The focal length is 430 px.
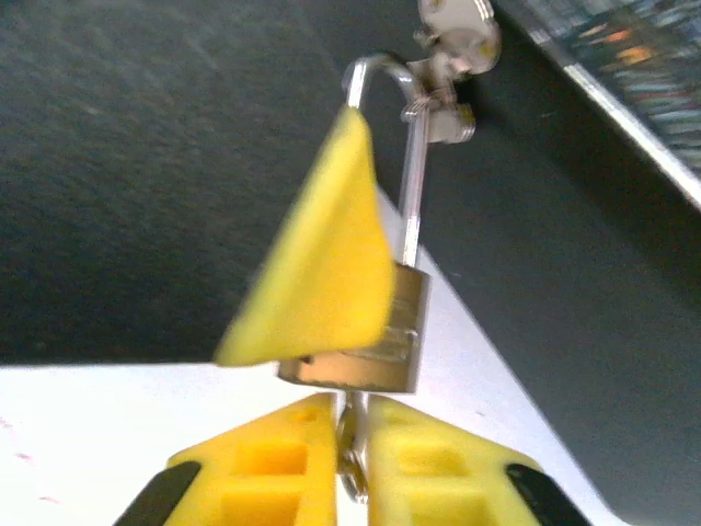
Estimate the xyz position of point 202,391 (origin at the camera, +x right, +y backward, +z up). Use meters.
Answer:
(-0.042, -0.123, -0.038)

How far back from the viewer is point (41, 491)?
110 millimetres

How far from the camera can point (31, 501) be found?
0.109m

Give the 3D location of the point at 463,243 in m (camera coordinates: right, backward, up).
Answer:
(0.034, -0.125, 0.005)

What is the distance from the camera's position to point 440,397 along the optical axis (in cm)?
12.8

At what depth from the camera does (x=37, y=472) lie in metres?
0.112

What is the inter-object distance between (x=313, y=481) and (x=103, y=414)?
0.087 metres

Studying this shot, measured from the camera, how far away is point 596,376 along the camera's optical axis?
3.87 inches

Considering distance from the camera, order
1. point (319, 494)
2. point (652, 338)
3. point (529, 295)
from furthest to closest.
point (529, 295)
point (652, 338)
point (319, 494)

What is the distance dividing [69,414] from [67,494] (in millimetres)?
20

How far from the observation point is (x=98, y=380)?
122 mm

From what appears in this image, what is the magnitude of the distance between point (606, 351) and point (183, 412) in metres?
0.108

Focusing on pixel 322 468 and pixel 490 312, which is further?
pixel 490 312

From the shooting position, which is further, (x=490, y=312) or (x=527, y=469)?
(x=490, y=312)

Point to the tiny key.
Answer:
[351, 467]

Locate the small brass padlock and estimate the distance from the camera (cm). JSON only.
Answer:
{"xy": [402, 318], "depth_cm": 8.3}

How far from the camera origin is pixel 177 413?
12.0 centimetres

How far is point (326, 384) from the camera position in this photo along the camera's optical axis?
71 millimetres

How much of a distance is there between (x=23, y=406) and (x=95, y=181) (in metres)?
0.119
